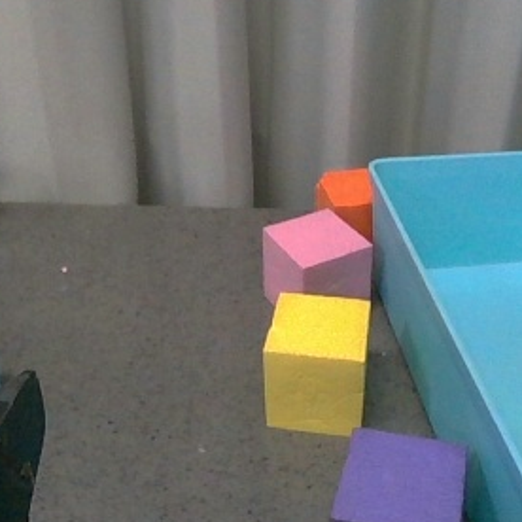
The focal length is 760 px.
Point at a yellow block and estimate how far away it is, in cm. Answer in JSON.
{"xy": [314, 356], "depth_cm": 42.8}
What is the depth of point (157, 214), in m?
0.70
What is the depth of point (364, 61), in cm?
66.5
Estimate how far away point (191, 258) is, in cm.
64.1
